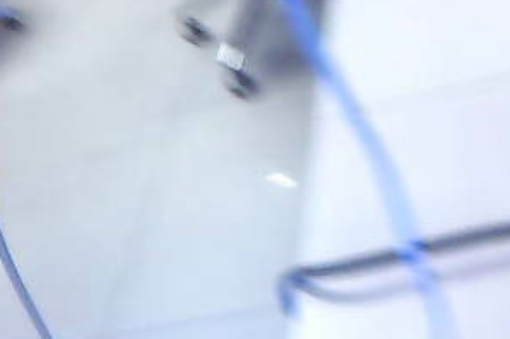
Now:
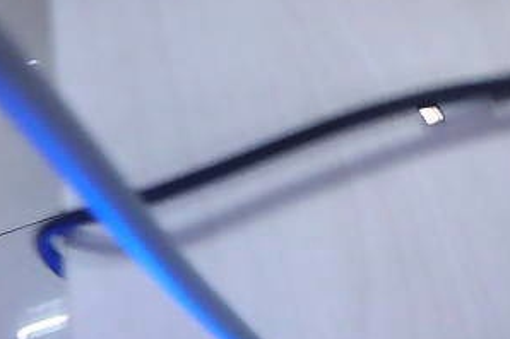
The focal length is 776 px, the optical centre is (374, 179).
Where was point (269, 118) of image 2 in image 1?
[437, 229]
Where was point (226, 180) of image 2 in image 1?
[402, 264]
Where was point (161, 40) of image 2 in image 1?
[379, 170]
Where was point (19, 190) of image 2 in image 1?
[262, 281]
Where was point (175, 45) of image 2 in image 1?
[387, 175]
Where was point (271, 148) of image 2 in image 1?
[431, 245]
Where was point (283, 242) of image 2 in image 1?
[429, 307]
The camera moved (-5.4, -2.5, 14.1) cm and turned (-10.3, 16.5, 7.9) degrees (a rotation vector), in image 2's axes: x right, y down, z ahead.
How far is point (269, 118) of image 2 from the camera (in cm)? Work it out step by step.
Match in image 1: (437, 229)
Lens distortion: small
Without the rotation = (437, 229) rotated by (10.3, -16.5, -7.9) degrees = (208, 95)
Disparity in x = 208 - 269 = -61 px
Pixels from centre = 208 - 374 = -166 px
Depth = (focal length * move right - pixels from centre * move ahead) / disparity = (776 * (-5.4) - (-166) * 14.1) / (-61) = (-4190.4 - (-2340.6)) / (-61) = -1849.8 / (-61) = 30.3 cm
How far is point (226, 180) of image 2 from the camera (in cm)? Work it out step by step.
Match in image 1: (402, 264)
Lens distortion: small
Without the rotation = (402, 264) rotated by (10.3, -16.5, -7.9) degrees = (177, 135)
Disparity in x = 177 - 226 = -49 px
Pixels from centre = 177 - 374 = -197 px
Depth = (focal length * move right - pixels from centre * move ahead) / disparity = (776 * (-5.4) - (-197) * 14.1) / (-49) = (-4190.4 - (-2777.7)) / (-49) = -1412.7 / (-49) = 28.8 cm
